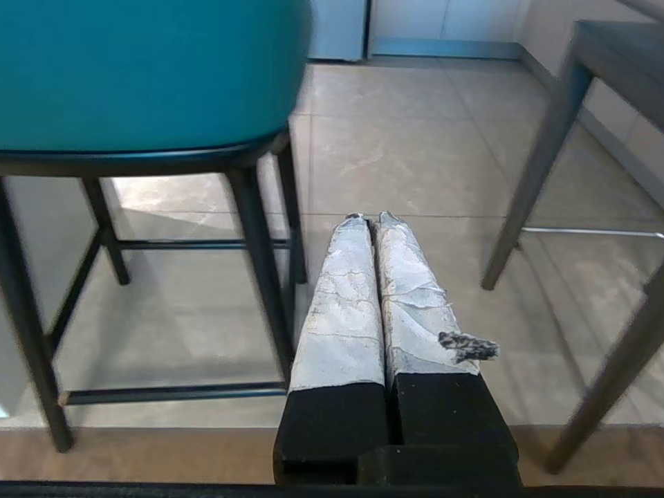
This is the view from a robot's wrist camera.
* **the point at (177,467) depth from viewpoint:** 28 inches
* **the point at (568,167) depth estimate:** 56 inches
* **range to the point at (526,35):** 78 inches
